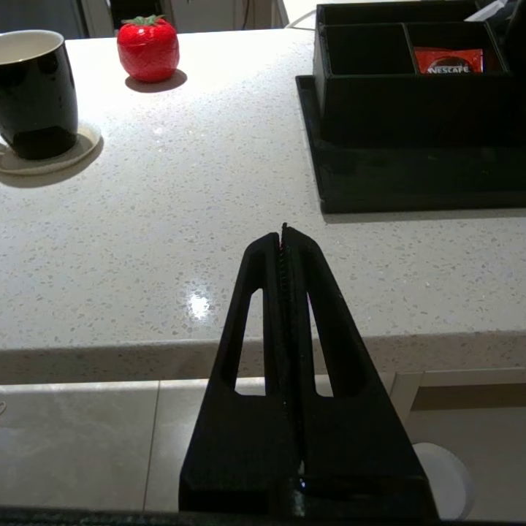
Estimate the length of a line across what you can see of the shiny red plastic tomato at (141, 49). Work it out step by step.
Real size ≈ 6.8 cm
Opposite edges: (119, 52), (177, 46)
Apparent size = sqrt((177 - 119)^2 + (52 - 46)^2) = 58 px
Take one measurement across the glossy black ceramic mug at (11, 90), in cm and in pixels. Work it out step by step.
Real size ≈ 11.8 cm
Opposite edges: (1, 34), (24, 158)
Apparent size = sqrt((24 - 1)^2 + (158 - 34)^2) = 126 px
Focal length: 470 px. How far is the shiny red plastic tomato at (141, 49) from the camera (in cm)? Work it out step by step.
Depth = focal length * real size / apparent size = 470 * 6.8 / 58 = 55.1 cm
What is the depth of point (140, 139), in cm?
46.5
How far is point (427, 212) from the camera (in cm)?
35.6
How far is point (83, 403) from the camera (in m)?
1.190
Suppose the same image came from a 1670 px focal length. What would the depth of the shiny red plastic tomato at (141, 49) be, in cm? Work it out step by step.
Depth = focal length * real size / apparent size = 1670 * 6.8 / 58 = 195.8 cm
